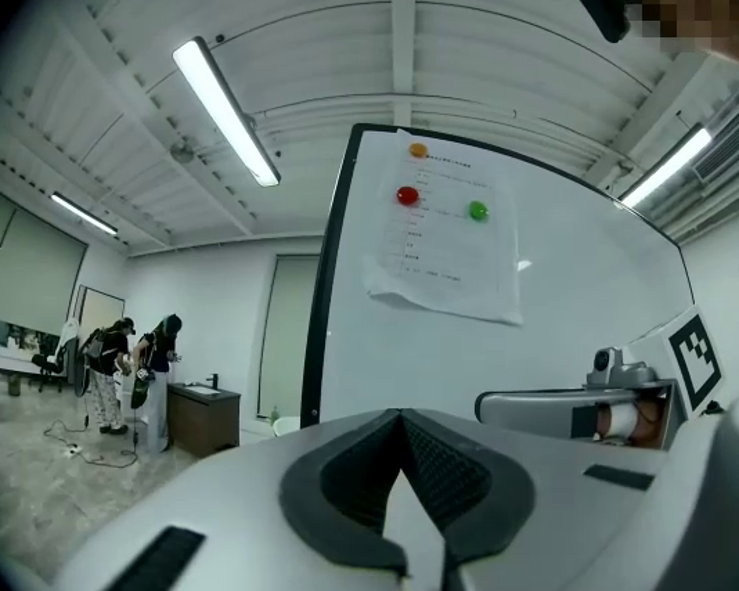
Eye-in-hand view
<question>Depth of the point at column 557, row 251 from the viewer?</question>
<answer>10.4 in.</answer>
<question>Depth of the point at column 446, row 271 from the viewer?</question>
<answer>10.0 in.</answer>
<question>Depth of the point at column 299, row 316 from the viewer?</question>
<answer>95.9 in.</answer>
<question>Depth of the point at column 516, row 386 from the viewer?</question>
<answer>8.2 in.</answer>
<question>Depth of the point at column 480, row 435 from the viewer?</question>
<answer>2.5 in.</answer>
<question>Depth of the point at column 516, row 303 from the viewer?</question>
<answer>9.4 in.</answer>
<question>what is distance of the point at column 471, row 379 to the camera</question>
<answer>Depth: 8.5 in.</answer>
